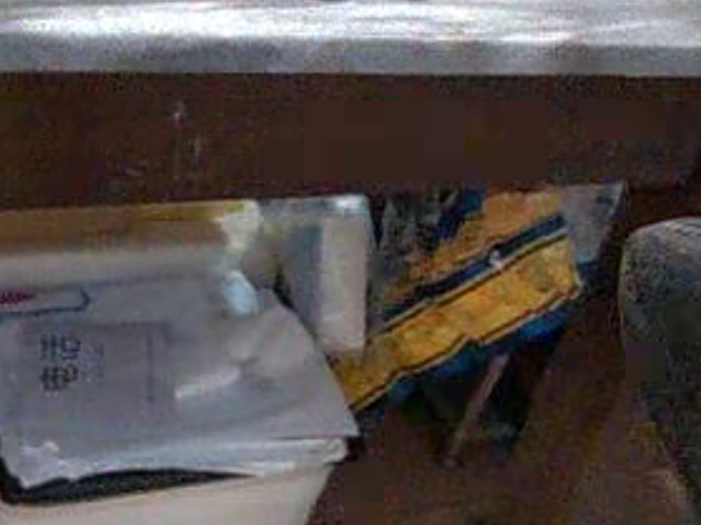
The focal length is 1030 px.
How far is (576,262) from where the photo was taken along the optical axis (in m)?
0.915

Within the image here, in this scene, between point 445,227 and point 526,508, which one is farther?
point 445,227

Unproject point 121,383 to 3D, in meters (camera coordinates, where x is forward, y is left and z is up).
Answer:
(0.870, 0.197, -0.103)

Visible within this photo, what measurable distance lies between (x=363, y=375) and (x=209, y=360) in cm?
20.3

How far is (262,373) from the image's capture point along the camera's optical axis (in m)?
0.929

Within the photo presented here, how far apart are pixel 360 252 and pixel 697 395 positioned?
93.5 centimetres

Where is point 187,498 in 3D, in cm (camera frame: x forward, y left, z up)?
(90.0, 14.4, -20.6)

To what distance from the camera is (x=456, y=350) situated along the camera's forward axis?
3.307 feet

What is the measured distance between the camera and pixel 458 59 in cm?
43.5

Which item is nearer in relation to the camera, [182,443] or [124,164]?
[124,164]

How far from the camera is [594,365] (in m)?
0.704

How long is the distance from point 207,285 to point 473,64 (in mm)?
600

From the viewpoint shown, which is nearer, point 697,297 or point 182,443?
point 697,297

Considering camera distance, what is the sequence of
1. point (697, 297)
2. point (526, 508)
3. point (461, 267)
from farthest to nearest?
point (461, 267), point (526, 508), point (697, 297)

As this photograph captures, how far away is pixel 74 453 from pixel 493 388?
585mm

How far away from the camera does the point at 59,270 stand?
0.938 meters

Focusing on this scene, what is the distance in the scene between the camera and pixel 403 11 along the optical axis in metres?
0.441

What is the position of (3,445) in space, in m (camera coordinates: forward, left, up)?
(0.790, 0.273, -0.145)

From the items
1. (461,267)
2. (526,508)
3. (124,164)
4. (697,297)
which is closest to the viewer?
(697,297)

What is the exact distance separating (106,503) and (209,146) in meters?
0.505

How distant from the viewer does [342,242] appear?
40.07 inches

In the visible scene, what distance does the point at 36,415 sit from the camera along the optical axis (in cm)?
81.8

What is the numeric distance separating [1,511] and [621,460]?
481mm
